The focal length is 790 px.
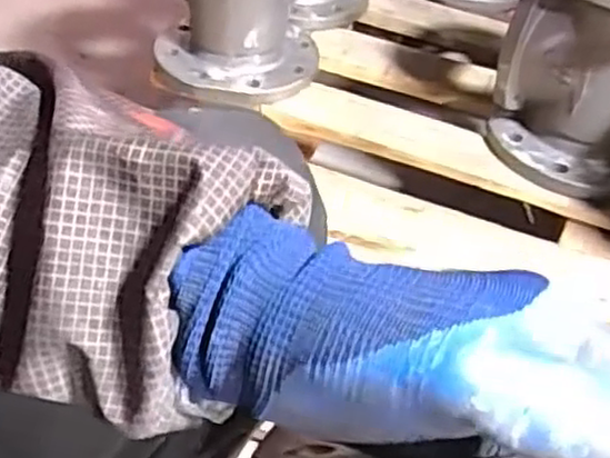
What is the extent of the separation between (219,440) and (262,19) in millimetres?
632

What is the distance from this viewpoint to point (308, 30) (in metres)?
1.01

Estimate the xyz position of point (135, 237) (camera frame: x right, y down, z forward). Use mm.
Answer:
(-50, 2, 232)

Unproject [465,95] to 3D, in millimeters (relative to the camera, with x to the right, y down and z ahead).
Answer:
(191, -161, 941)

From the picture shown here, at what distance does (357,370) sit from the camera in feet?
0.67

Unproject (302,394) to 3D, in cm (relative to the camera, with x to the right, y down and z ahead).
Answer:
(-0.1, 4.5, 21.7)

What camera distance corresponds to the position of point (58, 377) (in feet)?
0.77

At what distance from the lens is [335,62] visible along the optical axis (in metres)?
0.97

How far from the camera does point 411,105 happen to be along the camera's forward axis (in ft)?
3.06

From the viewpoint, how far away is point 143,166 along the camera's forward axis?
0.22 meters

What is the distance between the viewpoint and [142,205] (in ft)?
0.75

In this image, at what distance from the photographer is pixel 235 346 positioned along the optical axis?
22.4cm

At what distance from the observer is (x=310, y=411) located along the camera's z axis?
0.725 feet
